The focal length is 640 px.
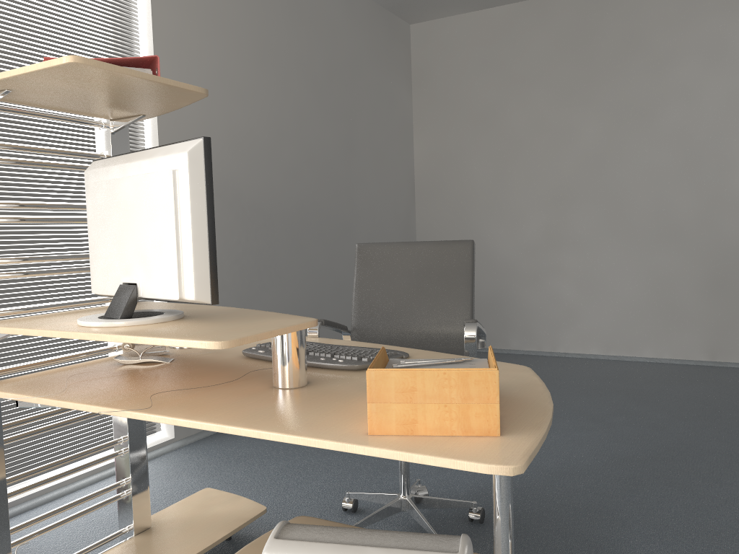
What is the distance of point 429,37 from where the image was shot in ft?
19.0

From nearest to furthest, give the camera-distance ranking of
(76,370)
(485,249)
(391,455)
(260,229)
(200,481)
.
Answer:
1. (391,455)
2. (76,370)
3. (200,481)
4. (260,229)
5. (485,249)

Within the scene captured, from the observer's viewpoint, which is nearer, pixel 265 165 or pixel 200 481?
pixel 200 481

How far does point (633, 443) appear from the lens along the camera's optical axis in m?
3.19

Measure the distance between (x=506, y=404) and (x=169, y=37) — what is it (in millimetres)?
2851

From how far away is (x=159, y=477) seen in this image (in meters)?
2.93

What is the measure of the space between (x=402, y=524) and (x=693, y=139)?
3.90 meters

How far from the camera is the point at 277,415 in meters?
1.26

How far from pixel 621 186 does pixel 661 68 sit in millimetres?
929

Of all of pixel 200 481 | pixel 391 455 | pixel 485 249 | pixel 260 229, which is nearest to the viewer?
pixel 391 455

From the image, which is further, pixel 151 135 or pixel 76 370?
pixel 151 135

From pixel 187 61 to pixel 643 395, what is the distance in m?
3.38

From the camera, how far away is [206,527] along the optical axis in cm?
210

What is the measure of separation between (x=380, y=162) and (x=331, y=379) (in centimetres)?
400

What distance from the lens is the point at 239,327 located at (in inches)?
54.3

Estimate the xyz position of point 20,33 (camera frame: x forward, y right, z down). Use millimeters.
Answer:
(2684, -1463, -1021)

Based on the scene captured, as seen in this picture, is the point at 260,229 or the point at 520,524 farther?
the point at 260,229

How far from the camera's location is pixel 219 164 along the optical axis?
3.65 meters

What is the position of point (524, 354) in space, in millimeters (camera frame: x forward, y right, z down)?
(5543, 1341, 672)

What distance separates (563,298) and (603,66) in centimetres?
190

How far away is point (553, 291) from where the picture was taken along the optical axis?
542 centimetres

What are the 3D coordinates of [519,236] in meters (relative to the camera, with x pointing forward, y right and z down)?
(5.53, 1.29, -0.35)

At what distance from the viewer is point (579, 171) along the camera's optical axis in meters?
5.25
